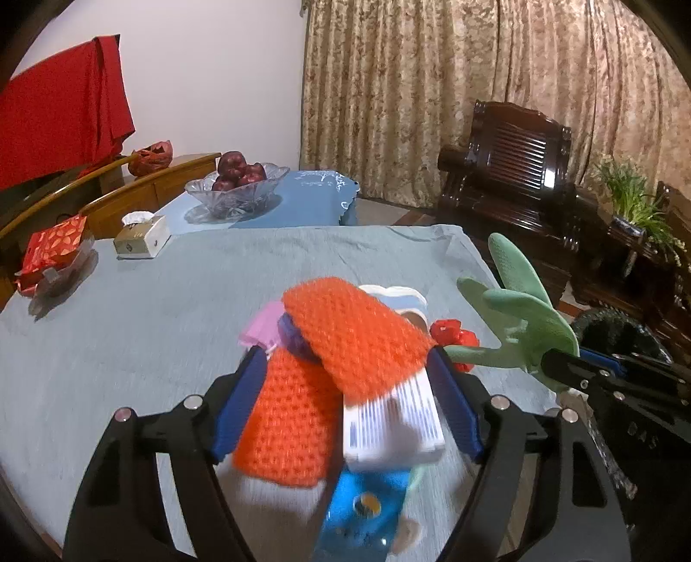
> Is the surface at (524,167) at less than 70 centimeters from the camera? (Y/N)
N.
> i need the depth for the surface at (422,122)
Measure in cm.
174.9 centimeters.
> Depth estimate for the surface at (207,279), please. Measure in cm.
37.2 centimeters.
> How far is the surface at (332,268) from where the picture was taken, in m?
0.396 meters.
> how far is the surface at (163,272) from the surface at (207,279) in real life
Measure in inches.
4.3 inches.
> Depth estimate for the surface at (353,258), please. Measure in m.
0.414 meters.
